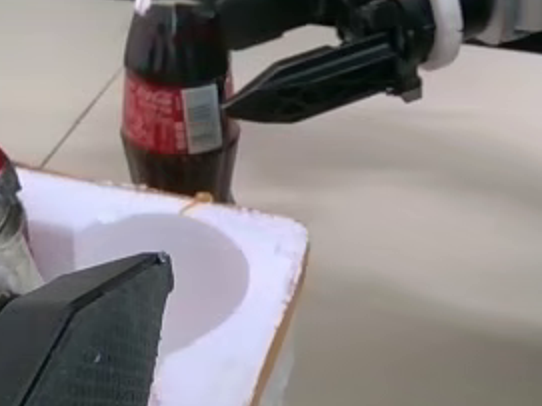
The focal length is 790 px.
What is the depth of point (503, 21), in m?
0.37
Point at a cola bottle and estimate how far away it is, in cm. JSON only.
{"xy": [177, 129], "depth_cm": 36.2}
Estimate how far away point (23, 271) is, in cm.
16.8
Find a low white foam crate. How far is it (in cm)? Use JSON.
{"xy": [225, 359], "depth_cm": 23.2}
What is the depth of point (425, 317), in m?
0.40
